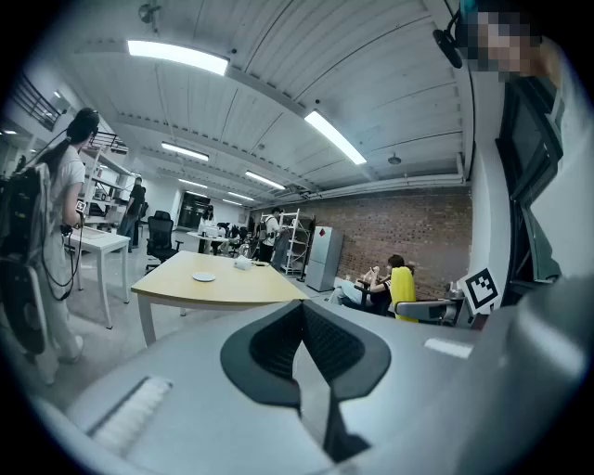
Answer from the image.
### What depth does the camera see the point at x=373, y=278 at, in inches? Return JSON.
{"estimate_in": 62.7}

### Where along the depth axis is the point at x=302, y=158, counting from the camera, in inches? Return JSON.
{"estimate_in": 113.6}

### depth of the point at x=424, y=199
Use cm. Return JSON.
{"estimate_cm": 210.2}

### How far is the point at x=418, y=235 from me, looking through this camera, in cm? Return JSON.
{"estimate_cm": 213.2}

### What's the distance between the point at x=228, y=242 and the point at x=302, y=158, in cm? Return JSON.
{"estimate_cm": 375.0}

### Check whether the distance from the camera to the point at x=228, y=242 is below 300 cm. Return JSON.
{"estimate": false}

